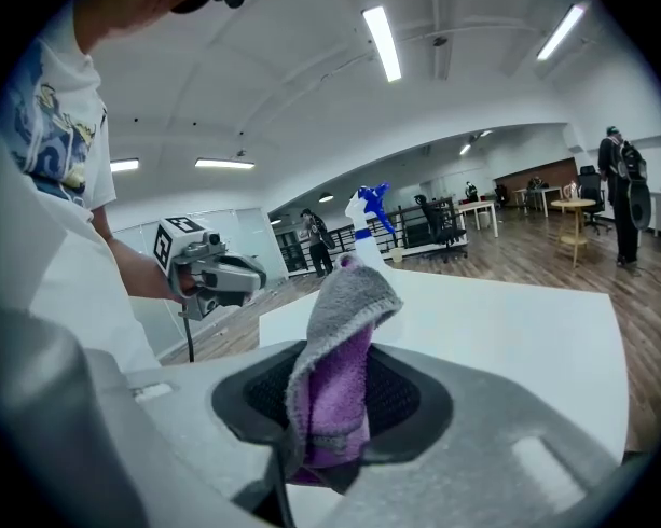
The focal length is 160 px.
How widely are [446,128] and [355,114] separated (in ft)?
5.904

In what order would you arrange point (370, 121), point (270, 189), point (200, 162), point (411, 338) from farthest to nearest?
point (270, 189) → point (370, 121) → point (200, 162) → point (411, 338)

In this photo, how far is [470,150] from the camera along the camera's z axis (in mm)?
3398

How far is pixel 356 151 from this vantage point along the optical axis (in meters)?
2.920

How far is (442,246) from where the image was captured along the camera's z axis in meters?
2.910

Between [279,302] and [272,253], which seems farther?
[272,253]

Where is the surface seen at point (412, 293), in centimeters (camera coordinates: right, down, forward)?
(24.9, 9.1, 46.0)

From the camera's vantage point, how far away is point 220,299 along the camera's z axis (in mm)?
252

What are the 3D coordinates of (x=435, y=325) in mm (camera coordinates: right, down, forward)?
(223, 134, 301)

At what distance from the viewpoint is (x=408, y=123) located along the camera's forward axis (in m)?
2.309

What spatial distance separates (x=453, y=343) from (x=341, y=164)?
3.692 metres

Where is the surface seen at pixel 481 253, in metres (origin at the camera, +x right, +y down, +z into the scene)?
(2.434, -0.157, 2.051)

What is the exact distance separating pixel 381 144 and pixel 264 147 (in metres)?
2.732

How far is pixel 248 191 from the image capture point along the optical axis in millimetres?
4061

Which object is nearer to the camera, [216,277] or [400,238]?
[216,277]

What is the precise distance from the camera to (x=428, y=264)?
2.509 metres

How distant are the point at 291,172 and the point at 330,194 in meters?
1.774

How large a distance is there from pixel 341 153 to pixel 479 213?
375.1 cm

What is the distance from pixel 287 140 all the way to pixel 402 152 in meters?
2.695

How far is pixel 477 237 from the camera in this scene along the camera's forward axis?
9.091ft

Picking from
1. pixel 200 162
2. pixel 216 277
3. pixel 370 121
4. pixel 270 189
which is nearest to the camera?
pixel 216 277

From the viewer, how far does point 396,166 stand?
14.240ft

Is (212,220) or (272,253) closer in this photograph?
(212,220)
